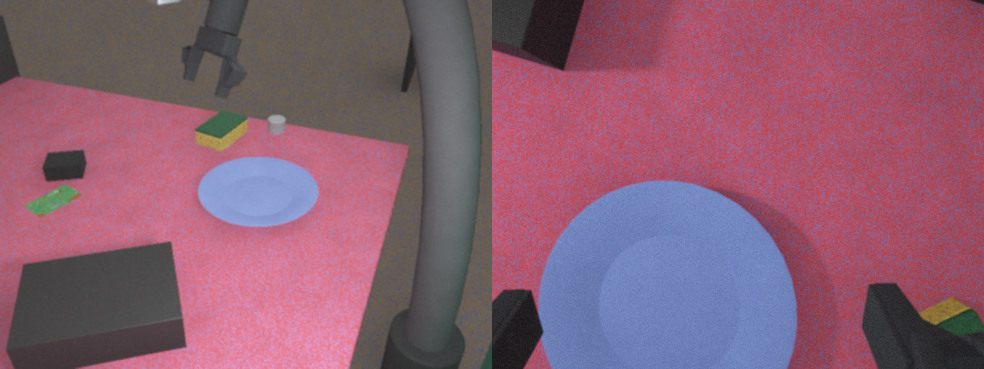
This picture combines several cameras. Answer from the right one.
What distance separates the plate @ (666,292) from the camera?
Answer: Its depth is about 0.334 meters.
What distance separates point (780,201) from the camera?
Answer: The camera is 0.328 meters from point (780,201).
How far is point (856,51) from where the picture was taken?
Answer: I'd say 0.321 meters.
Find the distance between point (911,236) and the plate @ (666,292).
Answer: Straight line: 0.204 meters.
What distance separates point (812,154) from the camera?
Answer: Close to 0.325 meters.
